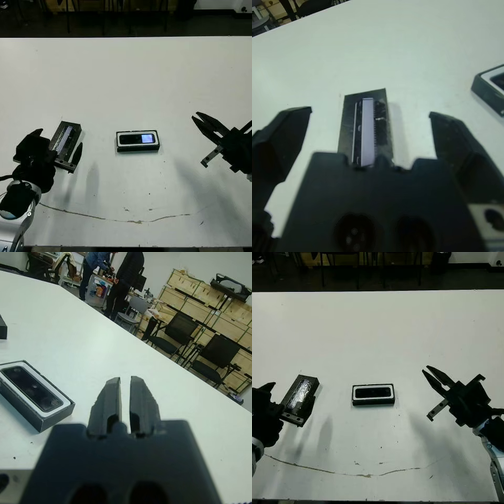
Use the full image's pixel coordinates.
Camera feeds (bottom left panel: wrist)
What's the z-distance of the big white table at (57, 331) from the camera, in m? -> 0.405
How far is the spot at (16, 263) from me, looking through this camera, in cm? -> 328.3
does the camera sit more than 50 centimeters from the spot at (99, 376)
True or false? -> false
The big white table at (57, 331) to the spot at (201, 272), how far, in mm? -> 3510
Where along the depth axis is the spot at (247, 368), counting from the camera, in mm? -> 2586
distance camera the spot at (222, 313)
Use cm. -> 277.9
